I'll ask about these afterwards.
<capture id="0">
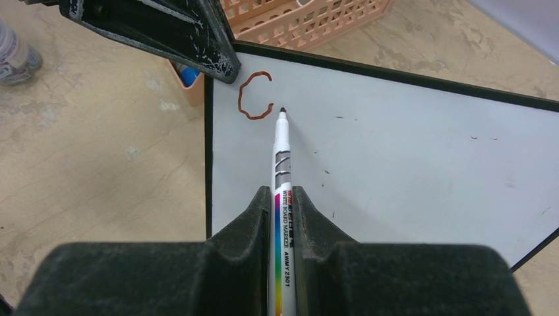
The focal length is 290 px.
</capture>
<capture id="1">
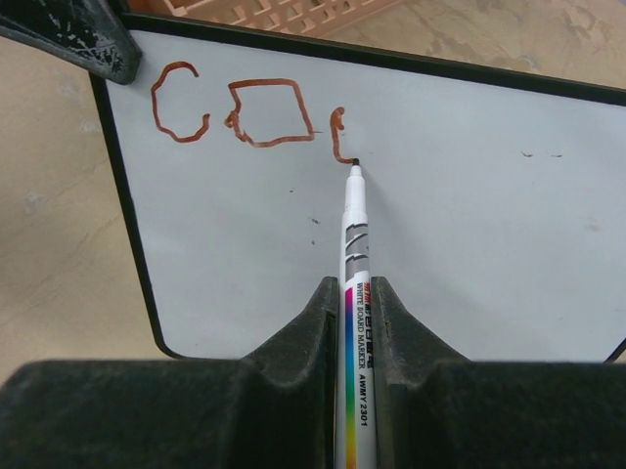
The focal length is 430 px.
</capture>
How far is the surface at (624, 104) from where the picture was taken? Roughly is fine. about 16 cm
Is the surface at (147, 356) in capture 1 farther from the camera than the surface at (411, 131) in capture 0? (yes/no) yes
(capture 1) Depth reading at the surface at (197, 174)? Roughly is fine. about 20 cm
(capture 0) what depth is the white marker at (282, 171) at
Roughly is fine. about 14 cm
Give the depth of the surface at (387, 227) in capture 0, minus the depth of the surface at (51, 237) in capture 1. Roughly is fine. -7 cm
